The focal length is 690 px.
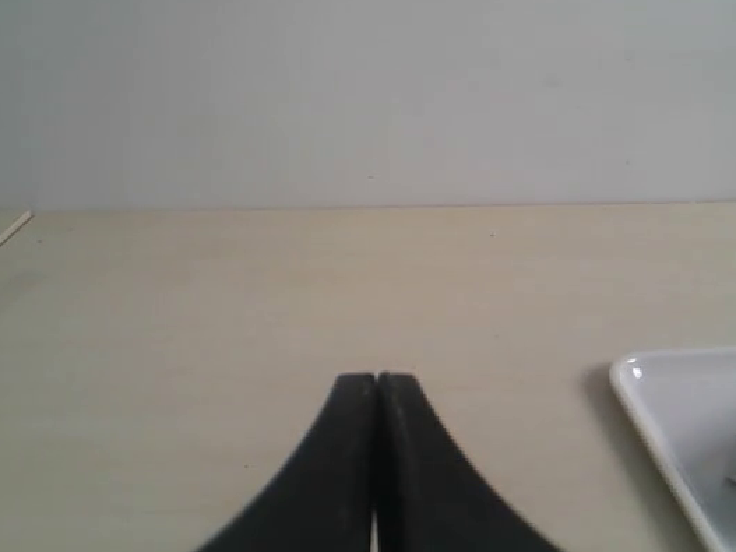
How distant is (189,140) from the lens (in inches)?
25.10

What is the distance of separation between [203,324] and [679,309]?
34.9 centimetres

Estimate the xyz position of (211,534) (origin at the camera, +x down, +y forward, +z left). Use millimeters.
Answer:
(126, 346, 76)

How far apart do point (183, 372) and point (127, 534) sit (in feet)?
0.413

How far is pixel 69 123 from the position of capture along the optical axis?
0.630 m

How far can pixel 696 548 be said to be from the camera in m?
0.332

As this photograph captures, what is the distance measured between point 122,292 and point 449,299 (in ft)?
0.842

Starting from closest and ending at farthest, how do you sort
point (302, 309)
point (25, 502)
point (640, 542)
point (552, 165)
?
point (640, 542), point (25, 502), point (302, 309), point (552, 165)

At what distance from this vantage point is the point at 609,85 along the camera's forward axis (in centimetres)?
60.4

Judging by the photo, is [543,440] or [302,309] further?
[302,309]

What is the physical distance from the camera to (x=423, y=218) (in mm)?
654

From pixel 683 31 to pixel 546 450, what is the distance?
0.395 m

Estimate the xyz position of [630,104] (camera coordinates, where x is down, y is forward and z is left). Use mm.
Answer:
(-155, 613, -236)

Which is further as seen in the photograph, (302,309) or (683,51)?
(683,51)

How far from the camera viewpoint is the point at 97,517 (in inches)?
14.10

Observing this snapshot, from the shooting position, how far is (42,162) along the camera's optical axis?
0.652 meters

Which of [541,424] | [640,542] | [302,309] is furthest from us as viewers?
[302,309]

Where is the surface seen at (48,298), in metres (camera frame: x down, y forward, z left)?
(0.017, 0.544, 0.249)

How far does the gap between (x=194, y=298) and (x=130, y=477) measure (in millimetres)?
182

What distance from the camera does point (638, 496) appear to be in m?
0.359

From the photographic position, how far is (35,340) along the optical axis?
1.626 ft

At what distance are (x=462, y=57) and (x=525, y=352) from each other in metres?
0.272
